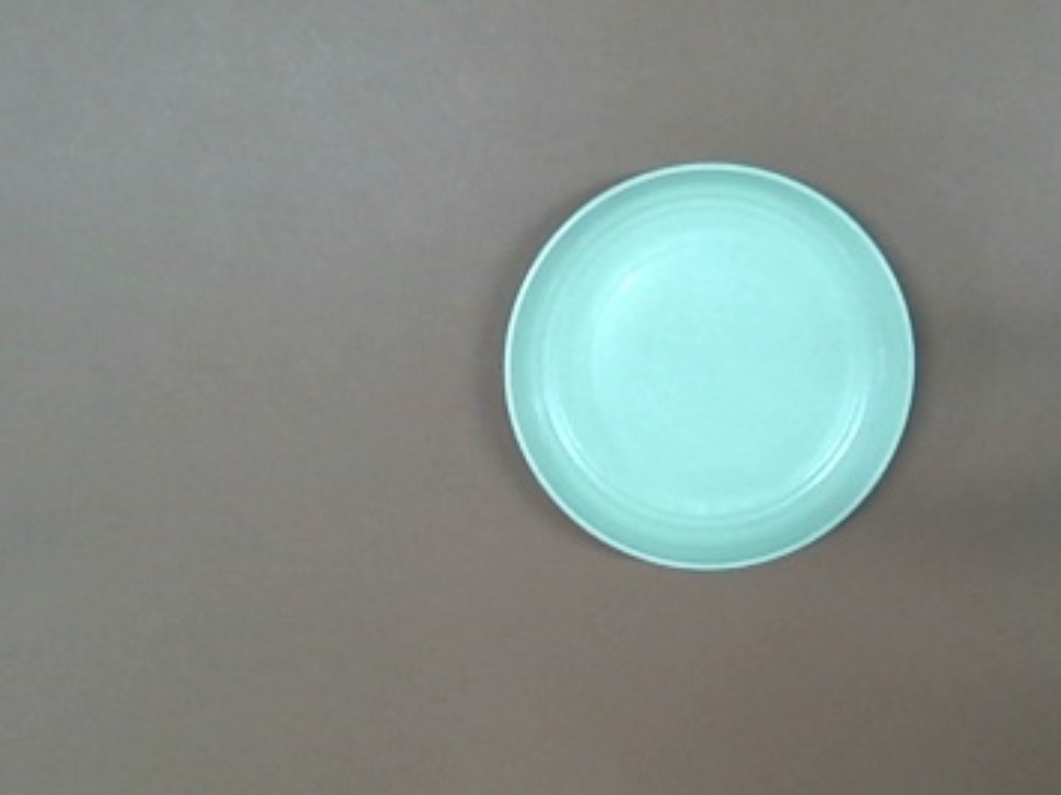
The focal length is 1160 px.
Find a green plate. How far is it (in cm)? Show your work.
Position in the image: (712, 366)
Edges: (503, 367), (916, 367)
Apparent size = 916 - 503 = 413 px
True size ≈ 20.1 cm
Depth = focal length * true size / apparent size = 1160 * 20.1 / 413 = 56.5 cm
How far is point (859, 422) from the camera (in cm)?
58.5
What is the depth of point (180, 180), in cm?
56.5
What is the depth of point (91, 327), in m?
0.580
